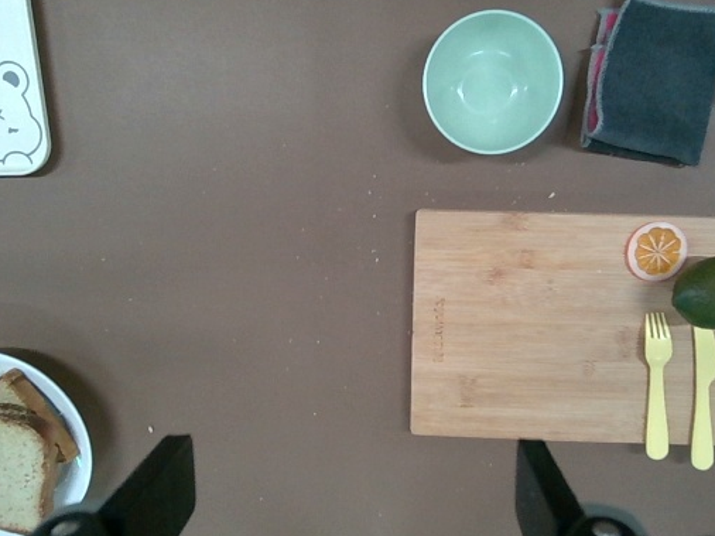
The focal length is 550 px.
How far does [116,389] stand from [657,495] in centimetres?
60.7

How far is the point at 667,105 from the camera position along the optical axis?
18.69 inches

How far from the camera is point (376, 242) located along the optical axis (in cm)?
55.5

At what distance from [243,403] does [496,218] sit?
33.7 centimetres

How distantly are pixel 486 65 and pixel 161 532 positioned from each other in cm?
46.3

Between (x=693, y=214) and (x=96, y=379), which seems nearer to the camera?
(x=693, y=214)

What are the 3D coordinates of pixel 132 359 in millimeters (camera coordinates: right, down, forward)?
(-246, 100, 618)

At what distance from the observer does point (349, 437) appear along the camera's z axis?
1.987 ft

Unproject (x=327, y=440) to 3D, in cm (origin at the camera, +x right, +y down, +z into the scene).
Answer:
(-3.3, 18.9, 61.0)

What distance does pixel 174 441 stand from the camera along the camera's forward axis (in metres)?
0.149

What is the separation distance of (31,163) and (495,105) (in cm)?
46.9

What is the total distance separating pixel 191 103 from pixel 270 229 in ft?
0.479

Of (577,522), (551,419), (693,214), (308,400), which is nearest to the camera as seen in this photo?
(577,522)

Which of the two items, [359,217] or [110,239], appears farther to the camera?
[110,239]

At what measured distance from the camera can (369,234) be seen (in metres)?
0.554

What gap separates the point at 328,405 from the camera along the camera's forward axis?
60.0cm

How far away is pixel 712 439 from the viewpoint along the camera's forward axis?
54.0cm

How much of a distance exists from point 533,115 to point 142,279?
429 mm

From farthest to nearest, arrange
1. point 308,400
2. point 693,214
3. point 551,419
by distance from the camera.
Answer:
1. point 308,400
2. point 551,419
3. point 693,214

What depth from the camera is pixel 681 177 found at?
1.650 feet

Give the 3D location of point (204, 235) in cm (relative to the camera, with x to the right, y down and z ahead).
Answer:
(-15.7, -3.4, 57.6)

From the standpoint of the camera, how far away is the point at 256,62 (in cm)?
53.2

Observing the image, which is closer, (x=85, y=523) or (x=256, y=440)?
(x=85, y=523)
